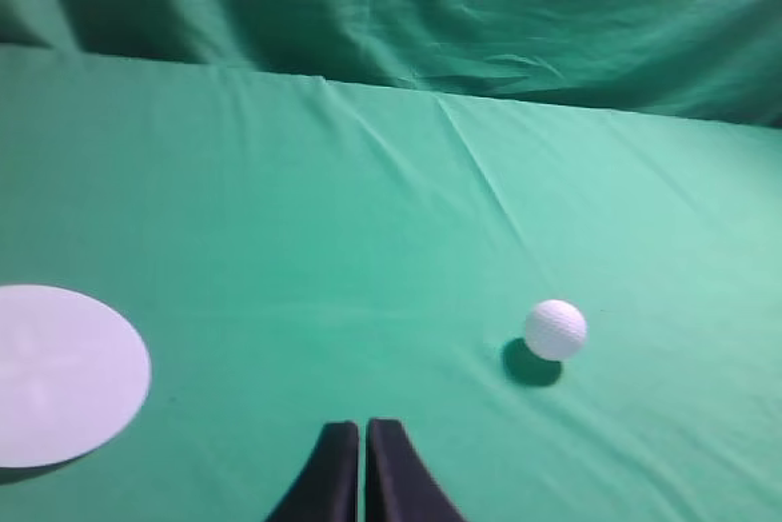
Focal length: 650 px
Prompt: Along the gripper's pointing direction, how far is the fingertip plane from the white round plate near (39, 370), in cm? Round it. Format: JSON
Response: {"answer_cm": 21}

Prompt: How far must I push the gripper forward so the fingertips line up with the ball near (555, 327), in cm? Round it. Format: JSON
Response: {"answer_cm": 29}

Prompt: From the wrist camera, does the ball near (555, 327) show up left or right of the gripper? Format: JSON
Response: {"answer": "right"}

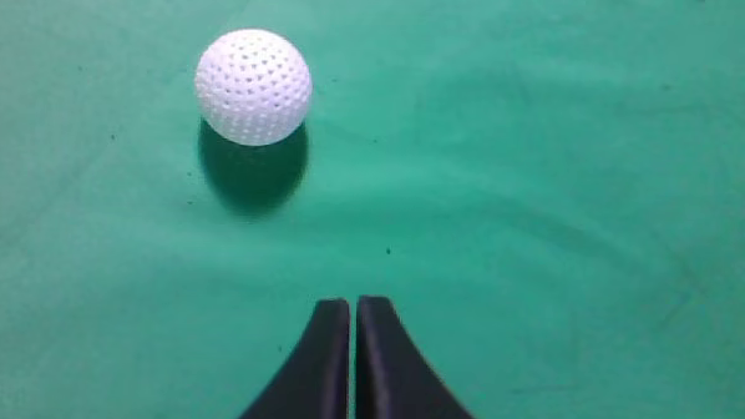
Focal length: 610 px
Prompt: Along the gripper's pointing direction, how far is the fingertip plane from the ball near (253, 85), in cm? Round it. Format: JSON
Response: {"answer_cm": 9}

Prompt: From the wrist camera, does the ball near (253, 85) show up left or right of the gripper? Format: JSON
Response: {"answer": "left"}

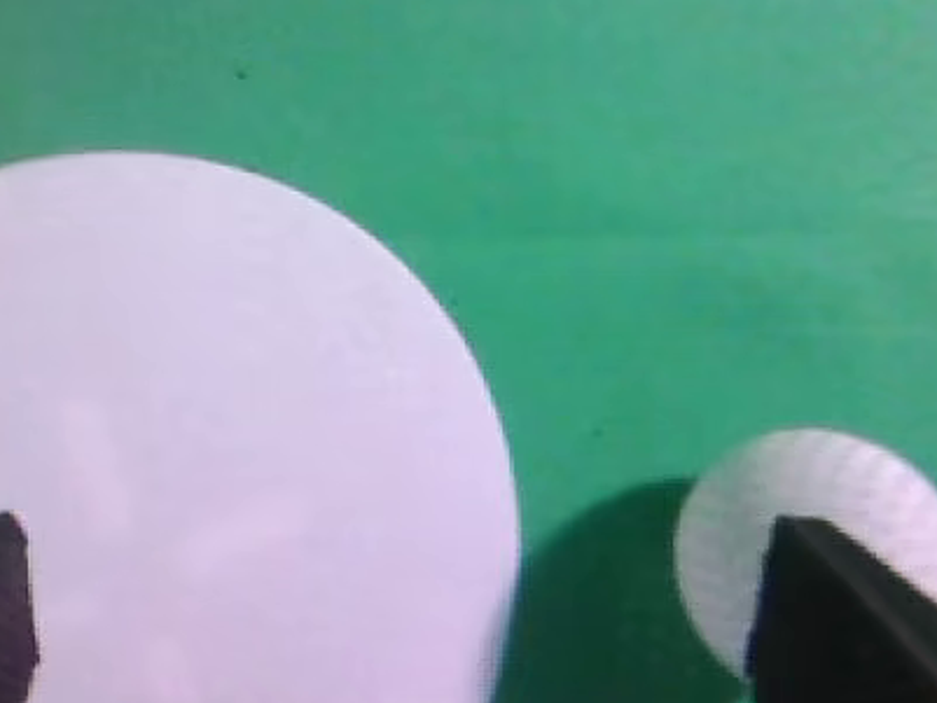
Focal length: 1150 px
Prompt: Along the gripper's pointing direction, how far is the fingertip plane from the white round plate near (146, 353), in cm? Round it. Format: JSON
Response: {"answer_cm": 5}

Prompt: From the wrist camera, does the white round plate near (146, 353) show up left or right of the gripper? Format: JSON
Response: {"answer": "left"}

